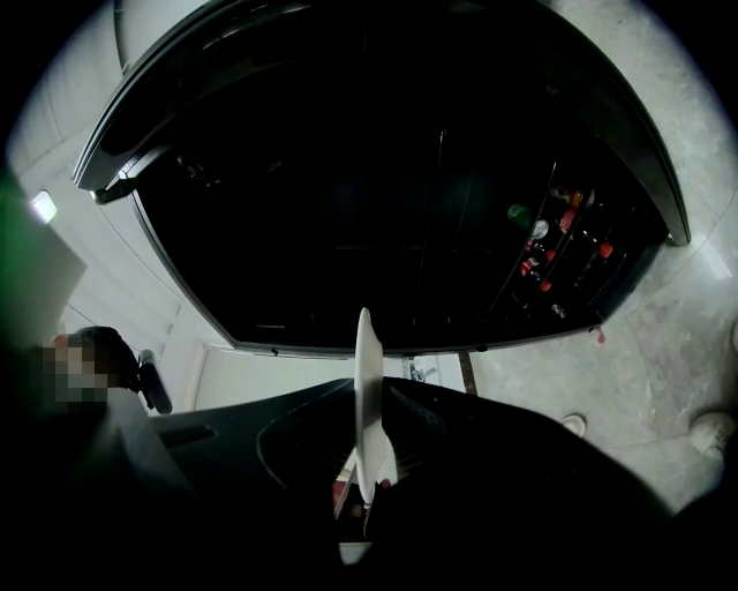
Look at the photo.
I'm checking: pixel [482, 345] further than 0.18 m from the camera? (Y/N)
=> Y
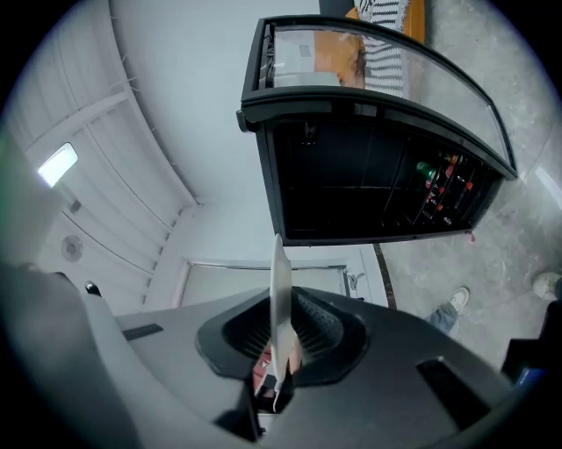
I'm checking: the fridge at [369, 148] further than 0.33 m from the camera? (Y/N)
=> Y
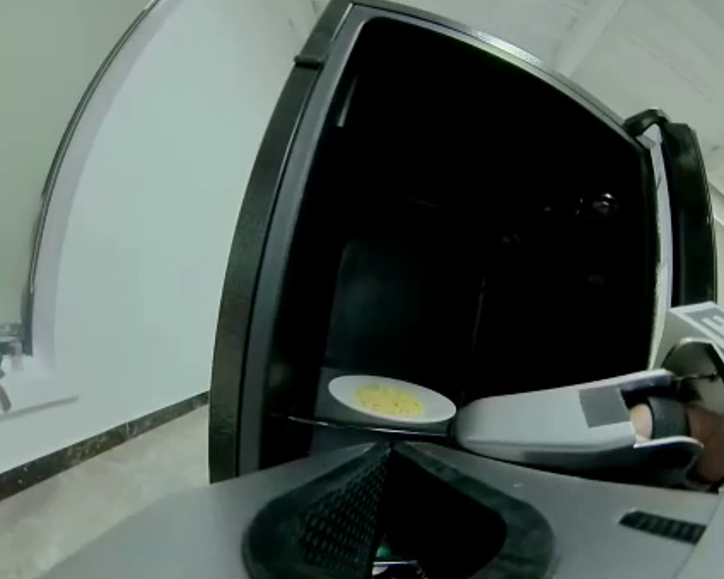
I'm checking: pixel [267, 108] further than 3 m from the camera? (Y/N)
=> N
